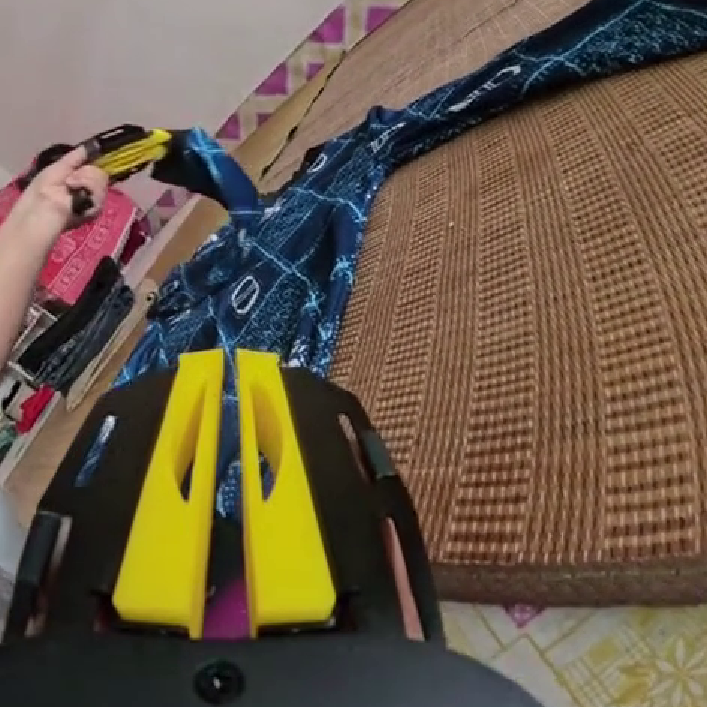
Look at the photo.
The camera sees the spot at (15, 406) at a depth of 225.4 cm.
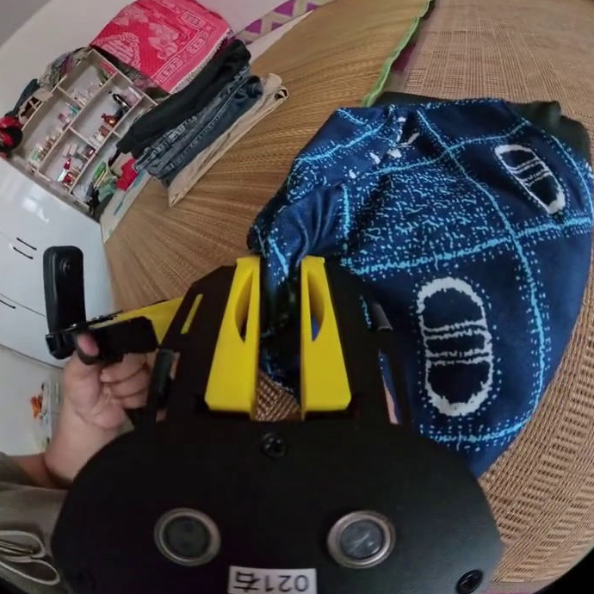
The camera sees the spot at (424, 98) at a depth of 25.1 cm.
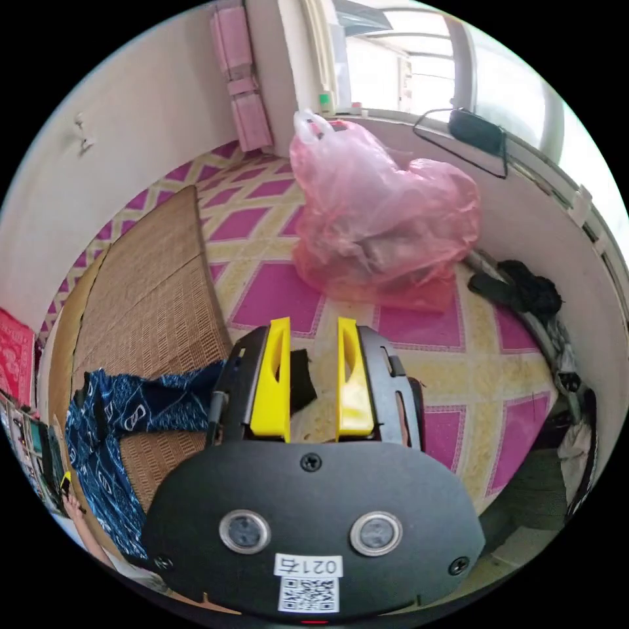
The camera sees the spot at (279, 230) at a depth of 50.9 cm.
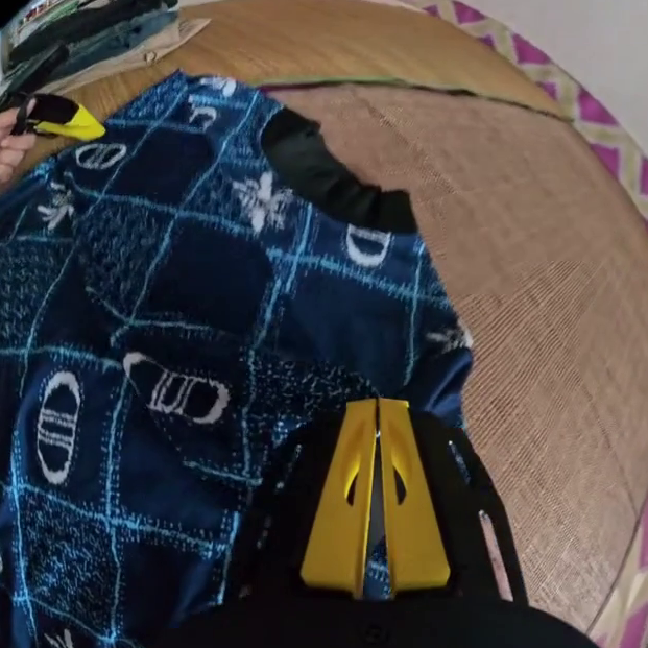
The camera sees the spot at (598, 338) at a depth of 36.5 cm.
